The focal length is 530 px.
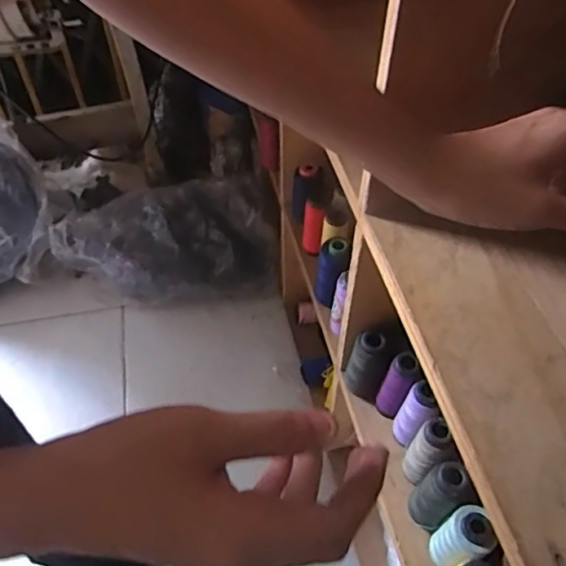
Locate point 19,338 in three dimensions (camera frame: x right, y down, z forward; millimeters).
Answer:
(-579, 123, 1176)

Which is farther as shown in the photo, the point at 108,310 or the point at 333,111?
the point at 108,310

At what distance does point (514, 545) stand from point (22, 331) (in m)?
1.115

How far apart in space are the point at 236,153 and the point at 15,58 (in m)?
0.555

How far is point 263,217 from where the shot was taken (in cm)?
125.2

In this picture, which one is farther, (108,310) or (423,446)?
(108,310)

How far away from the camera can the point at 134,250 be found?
3.721 ft

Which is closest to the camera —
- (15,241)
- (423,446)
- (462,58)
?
(462,58)

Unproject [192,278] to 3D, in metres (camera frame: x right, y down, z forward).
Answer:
(-0.184, -0.009, 1.089)

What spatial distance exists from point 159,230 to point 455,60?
839 millimetres

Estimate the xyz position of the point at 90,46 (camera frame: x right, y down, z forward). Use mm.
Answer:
(-550, -678, 1529)

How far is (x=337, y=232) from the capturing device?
767mm

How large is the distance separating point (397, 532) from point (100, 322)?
82.2 cm

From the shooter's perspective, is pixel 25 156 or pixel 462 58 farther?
pixel 25 156

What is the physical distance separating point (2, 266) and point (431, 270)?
1027mm

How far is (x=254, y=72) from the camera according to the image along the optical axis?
11.86 inches

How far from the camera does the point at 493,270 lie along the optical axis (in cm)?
46.5

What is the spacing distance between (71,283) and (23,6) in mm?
586

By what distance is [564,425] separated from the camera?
14.92 inches

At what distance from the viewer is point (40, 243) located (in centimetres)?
115.7

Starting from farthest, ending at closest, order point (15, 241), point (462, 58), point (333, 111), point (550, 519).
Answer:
point (15, 241), point (462, 58), point (550, 519), point (333, 111)

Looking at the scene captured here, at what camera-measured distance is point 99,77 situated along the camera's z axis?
5.174 feet

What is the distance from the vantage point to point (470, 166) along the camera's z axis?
0.982 ft
